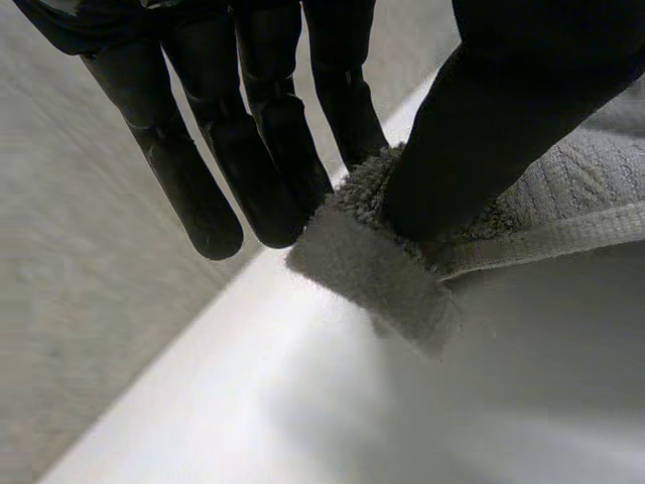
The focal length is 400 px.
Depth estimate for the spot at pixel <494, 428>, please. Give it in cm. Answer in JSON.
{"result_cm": 17.3}

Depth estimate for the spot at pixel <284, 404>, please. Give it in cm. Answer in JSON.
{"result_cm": 27.6}

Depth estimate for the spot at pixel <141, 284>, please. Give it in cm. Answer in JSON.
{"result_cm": 54.4}

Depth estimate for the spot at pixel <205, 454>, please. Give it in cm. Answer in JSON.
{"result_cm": 29.1}

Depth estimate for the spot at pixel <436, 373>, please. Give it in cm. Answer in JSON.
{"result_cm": 21.5}

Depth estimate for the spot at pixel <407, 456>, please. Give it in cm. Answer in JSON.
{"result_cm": 18.7}

